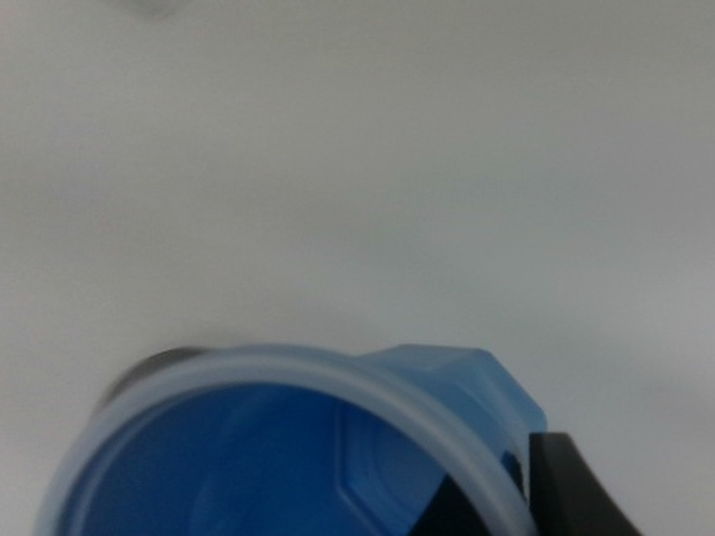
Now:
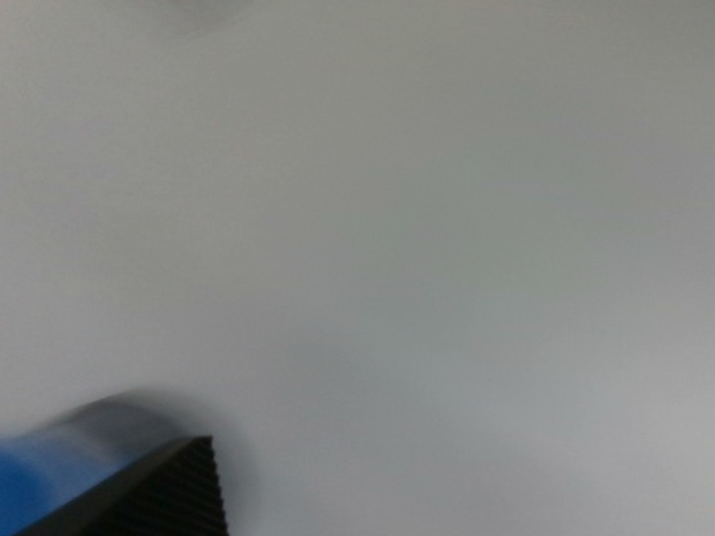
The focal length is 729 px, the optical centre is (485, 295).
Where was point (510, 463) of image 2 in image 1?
[567, 399]
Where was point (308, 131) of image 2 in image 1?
[339, 70]
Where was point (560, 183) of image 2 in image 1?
[606, 88]
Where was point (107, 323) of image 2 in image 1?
[168, 280]
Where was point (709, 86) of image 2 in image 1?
out of view
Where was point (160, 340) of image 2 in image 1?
[216, 294]
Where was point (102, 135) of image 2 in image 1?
[153, 100]
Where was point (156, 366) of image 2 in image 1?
[214, 319]
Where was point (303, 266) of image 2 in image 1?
[343, 208]
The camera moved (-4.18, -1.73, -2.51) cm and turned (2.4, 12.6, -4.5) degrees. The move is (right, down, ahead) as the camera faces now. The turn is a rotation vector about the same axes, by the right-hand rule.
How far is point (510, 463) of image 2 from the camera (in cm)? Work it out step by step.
Match in image 1: (567, 399)
Lens distortion: small
With the camera's turn undone = (567, 399) rotated by (-2.4, -12.6, 4.5) degrees = (396, 430)
Shift in x = 396 - 510 = -114 px
Pixels from centre = 396 - 485 = -89 px
Depth = (focal length * move right - pixels from centre * move ahead) / shift = (729 * (-4.18) - (-89) * (-2.51)) / (-114) = (-3047.22 - 223.39) / (-114) = -3270.61 / (-114) = 28.7 cm
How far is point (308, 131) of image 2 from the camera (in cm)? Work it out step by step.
Match in image 1: (339, 70)
Lens distortion: small
With the camera's turn undone = (339, 70) rotated by (-2.4, -12.6, 4.5) degrees = (184, 71)
Shift in x = 184 - 308 = -124 px
Pixels from centre = 184 - 485 = -301 px
Depth = (focal length * move right - pixels from centre * move ahead) / shift = (729 * (-4.18) - (-301) * (-2.51)) / (-124) = (-3047.22 - 755.51) / (-124) = -3802.73 / (-124) = 30.7 cm
